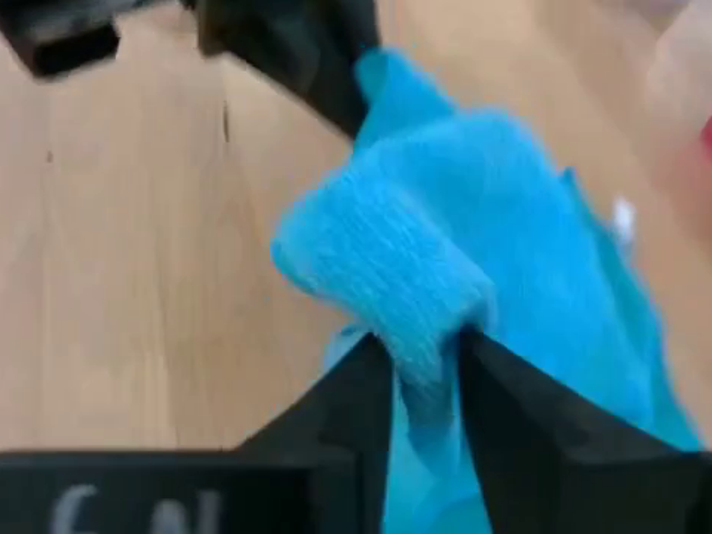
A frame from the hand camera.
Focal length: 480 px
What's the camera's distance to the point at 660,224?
0.264 m.
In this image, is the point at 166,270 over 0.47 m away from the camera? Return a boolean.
False
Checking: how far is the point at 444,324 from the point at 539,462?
0.036 m.
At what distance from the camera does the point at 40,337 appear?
0.210 m.
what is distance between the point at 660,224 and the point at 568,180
0.058 m.
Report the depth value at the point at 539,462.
0.061 m.
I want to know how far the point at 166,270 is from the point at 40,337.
0.056 m.
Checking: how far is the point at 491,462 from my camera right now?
0.082 m.
